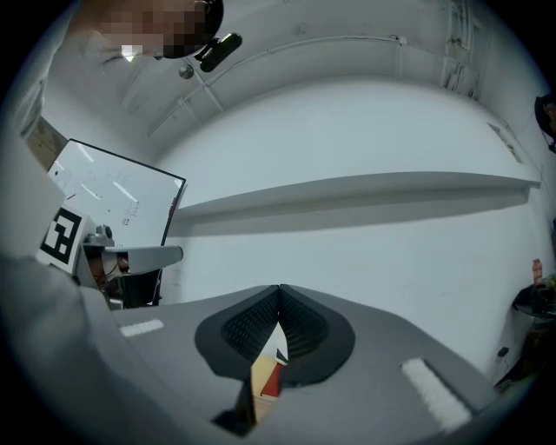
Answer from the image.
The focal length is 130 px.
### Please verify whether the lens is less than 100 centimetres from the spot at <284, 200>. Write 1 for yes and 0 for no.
1

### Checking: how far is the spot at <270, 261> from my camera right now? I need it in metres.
0.605

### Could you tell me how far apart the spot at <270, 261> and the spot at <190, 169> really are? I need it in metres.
1.021

